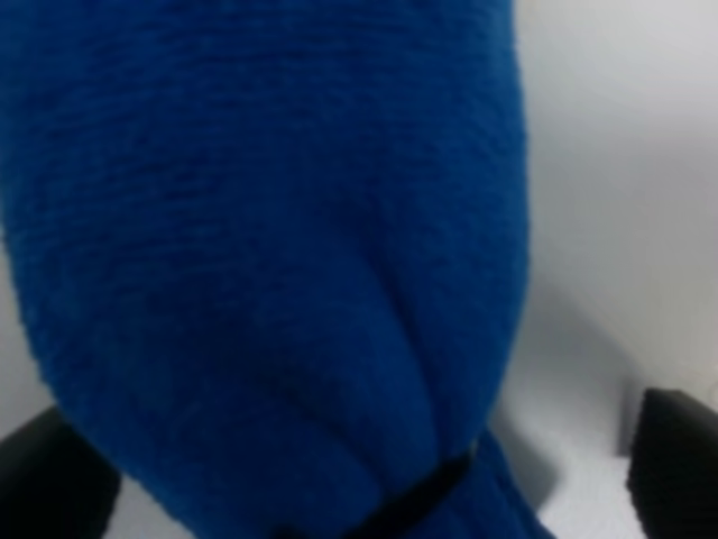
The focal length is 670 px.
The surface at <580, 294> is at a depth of 124 millimeters.
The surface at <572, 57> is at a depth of 118 millimeters.
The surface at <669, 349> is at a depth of 126 millimeters.
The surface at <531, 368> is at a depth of 127 millimeters.
